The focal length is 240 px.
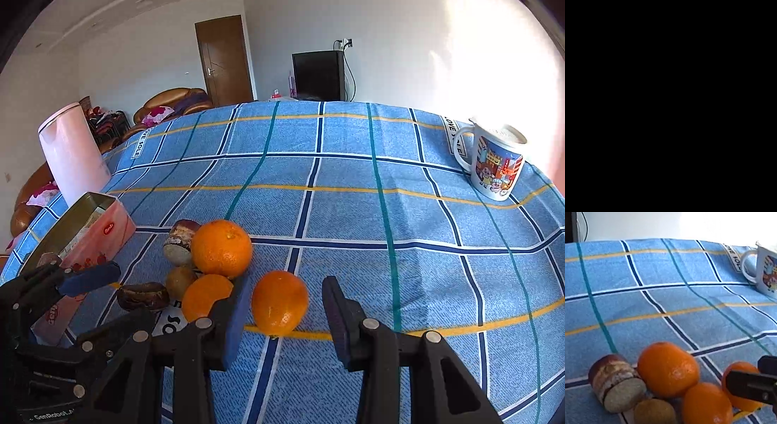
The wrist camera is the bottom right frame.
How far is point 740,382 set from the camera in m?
0.15

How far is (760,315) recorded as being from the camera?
0.33 metres

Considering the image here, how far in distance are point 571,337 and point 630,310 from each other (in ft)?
0.28

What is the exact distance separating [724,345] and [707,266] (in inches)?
8.78

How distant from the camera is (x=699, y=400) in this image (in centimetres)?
14.0

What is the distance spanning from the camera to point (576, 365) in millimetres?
189

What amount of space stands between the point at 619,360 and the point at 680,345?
91mm

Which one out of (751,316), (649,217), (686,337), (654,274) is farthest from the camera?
(649,217)

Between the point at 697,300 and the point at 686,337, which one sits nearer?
the point at 686,337

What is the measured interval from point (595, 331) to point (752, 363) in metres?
0.17

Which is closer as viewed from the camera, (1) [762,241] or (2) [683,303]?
(2) [683,303]

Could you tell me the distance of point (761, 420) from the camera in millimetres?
164

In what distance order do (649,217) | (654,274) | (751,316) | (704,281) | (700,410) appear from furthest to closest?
(649,217) → (704,281) → (654,274) → (751,316) → (700,410)

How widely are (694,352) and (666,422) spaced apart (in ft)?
0.34

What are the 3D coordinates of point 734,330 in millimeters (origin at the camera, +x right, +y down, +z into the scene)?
(77, 12, 279)

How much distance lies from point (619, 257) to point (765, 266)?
0.846 ft

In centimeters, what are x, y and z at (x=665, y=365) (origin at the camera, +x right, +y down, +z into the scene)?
(-0.4, 3.2, 15.7)

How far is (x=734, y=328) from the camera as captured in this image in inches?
11.12

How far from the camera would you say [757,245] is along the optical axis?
1.304 feet

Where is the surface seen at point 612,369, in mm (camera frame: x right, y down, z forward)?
(-39, 34, 149)

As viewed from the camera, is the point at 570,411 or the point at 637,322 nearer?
the point at 570,411

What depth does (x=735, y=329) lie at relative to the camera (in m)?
0.28

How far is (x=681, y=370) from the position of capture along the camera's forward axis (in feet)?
0.52
